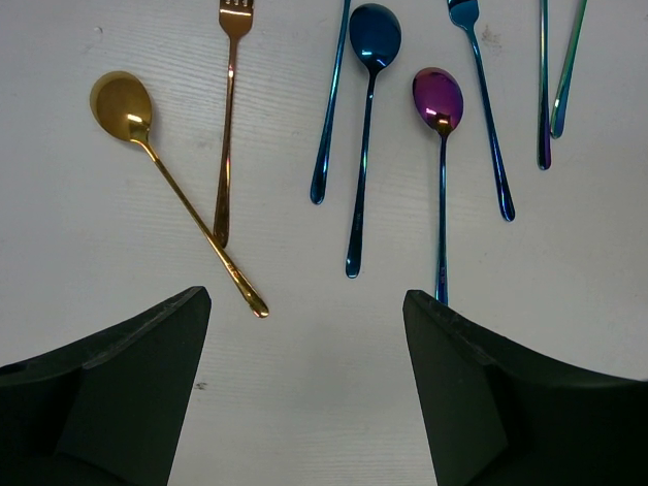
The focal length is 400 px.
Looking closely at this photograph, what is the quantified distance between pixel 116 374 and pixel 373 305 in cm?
25.8

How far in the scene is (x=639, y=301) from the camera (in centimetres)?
36.2

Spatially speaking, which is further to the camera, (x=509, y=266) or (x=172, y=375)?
(x=509, y=266)

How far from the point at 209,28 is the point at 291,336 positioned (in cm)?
23.6

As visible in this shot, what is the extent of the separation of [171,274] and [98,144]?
0.105 m

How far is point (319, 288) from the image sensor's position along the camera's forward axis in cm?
31.8

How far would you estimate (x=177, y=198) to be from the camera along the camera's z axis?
0.295m

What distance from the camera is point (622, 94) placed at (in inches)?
13.33

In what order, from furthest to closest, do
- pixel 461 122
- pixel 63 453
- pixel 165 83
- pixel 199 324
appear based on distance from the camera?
pixel 461 122 > pixel 165 83 > pixel 199 324 > pixel 63 453

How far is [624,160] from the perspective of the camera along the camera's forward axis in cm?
34.5

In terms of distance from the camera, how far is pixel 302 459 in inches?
13.04

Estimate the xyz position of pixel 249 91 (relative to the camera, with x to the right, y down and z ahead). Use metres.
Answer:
(-0.054, -0.111, 0.295)

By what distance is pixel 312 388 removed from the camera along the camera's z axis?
1.069 ft

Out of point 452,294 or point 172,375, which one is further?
point 452,294

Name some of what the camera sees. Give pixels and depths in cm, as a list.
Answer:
- gold fork (229, 121): 29.4 cm
- blue spoon (374, 38): 29.1 cm
- purple spoon (439, 100): 30.0 cm
- gold spoon (121, 103): 27.4 cm
- blue fork (492, 127): 32.4 cm

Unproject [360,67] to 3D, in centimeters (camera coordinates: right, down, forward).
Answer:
(2.8, -13.2, 30.5)

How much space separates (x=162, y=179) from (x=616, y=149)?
1.219ft

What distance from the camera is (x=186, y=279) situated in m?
0.302
